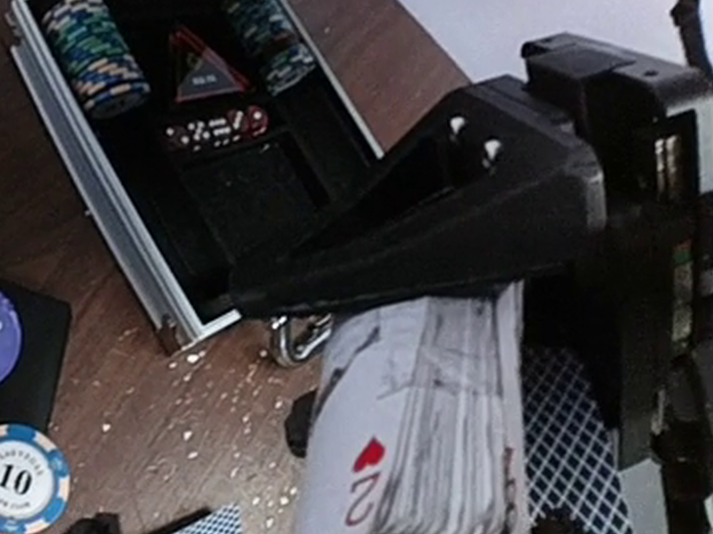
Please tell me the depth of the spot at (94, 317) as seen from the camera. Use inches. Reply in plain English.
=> The depth of the spot at (94, 317) is 11.8 in.
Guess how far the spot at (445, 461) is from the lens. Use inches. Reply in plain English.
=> From the lens, the spot at (445, 461) is about 3.6 in away.
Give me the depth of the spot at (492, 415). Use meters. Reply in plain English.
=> Relative to the camera, the spot at (492, 415) sits at a depth of 0.099 m.
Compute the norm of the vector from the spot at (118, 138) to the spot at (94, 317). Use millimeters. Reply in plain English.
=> distance from the spot at (118, 138) to the spot at (94, 317) is roughly 101 mm
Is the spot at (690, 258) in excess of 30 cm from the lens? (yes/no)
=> No.
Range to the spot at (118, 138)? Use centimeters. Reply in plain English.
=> Relative to the camera, the spot at (118, 138) sits at a depth of 33.8 cm.
